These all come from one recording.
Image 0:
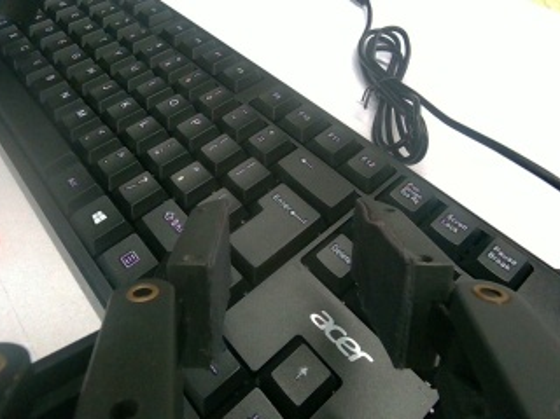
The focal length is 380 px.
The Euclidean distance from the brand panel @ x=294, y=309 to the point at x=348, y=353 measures 0.8 inches.
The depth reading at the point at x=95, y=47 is 8.2 inches.
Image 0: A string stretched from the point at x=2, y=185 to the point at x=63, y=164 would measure 1.7 inches.
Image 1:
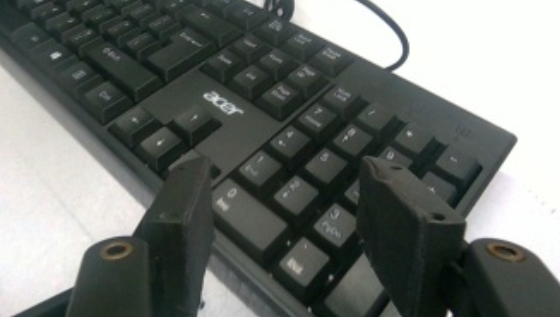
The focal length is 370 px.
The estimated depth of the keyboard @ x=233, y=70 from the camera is 7.5 inches.
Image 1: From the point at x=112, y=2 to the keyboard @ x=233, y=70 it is 4.0 inches.
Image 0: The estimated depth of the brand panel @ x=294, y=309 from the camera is 5.0 inches.
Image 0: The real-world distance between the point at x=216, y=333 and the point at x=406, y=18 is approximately 11.1 inches.
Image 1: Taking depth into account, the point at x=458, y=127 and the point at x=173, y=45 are 5.8 inches apart.
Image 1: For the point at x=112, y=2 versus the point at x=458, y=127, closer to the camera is the point at x=458, y=127.
